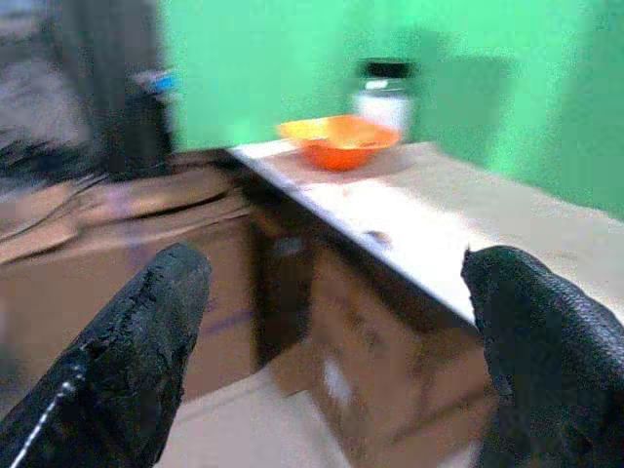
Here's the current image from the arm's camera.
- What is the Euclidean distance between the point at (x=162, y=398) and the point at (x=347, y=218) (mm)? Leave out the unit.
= 433
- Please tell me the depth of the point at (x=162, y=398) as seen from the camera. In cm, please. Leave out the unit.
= 7.3
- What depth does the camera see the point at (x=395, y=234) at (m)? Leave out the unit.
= 0.466
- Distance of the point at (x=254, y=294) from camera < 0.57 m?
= no
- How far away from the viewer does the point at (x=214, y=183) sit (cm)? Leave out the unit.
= 99.3
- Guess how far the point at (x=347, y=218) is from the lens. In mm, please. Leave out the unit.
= 498
